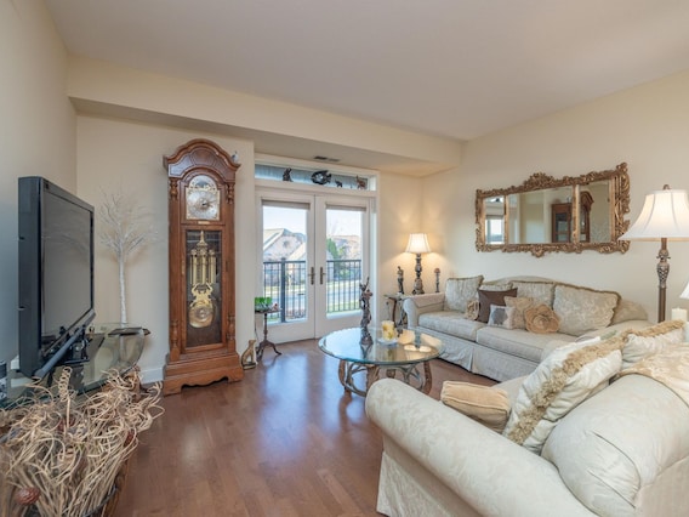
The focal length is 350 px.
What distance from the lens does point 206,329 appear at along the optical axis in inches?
132

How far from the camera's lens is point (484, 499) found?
1003 millimetres

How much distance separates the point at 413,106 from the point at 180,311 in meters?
3.00

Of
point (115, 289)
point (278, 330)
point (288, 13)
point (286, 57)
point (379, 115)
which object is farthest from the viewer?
point (278, 330)

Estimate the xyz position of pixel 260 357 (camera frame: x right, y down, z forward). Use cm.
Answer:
(-95, 112, 399)

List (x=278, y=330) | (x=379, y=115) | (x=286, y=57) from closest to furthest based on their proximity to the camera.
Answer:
(x=286, y=57), (x=379, y=115), (x=278, y=330)

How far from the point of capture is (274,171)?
177 inches

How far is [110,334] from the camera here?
8.17 feet

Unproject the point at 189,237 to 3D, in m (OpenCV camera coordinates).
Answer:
(-1.40, -0.19, 3.24)

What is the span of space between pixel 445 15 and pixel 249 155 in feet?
7.69

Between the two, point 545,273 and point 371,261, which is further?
point 371,261

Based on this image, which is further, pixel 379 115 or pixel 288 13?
pixel 379 115

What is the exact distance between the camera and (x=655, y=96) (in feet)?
9.49

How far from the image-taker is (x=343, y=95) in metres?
3.33

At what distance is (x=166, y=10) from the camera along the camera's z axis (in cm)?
221

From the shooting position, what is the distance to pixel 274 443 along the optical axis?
7.54 ft

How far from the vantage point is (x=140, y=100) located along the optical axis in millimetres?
2962

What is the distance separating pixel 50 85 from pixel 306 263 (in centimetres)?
304

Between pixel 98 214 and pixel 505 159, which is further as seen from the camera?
pixel 505 159

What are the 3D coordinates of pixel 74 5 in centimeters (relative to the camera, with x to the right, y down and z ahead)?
(-164, -154, 221)

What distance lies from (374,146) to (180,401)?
10.6 ft

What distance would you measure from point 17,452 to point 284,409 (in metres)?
1.83

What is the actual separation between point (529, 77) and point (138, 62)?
3203 mm
